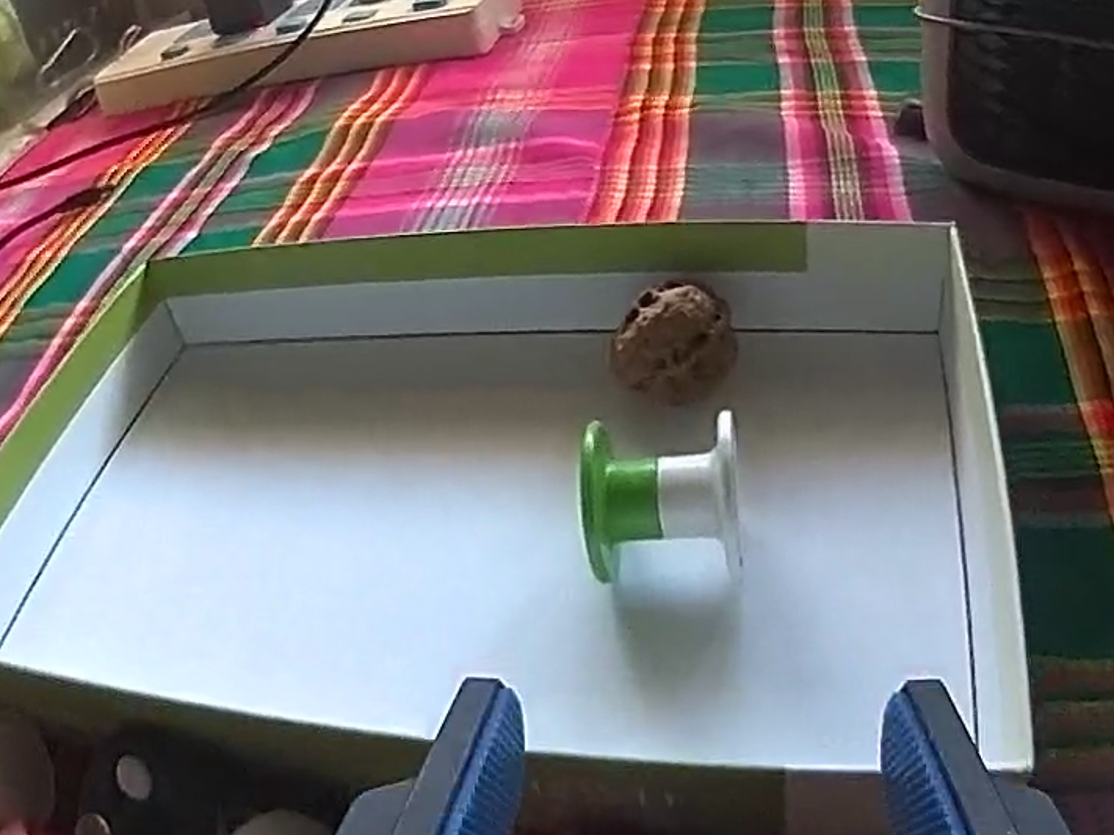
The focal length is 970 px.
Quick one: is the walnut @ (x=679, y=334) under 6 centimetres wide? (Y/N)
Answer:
Y
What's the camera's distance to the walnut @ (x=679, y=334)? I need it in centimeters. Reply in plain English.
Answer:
Close to 22.3 centimetres.
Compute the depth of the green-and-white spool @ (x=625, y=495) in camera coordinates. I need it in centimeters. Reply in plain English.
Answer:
It's roughly 18.9 centimetres from the lens.
